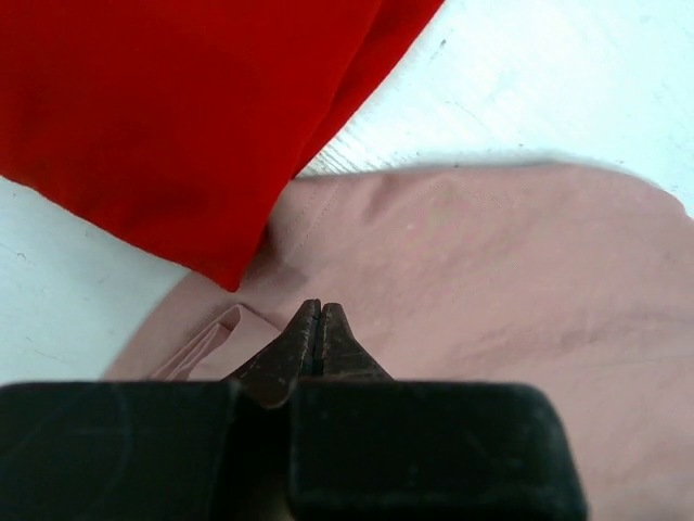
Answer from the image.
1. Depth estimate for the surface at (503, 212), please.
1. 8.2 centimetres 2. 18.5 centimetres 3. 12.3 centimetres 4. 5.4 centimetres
2
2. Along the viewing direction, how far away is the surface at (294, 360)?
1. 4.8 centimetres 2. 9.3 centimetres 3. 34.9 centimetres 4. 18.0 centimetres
2
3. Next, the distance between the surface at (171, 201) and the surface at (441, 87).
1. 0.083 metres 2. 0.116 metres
2
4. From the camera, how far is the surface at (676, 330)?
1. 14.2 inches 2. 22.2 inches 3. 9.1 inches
3
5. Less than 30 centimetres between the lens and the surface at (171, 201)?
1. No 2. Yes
2
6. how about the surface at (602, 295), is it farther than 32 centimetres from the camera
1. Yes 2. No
2
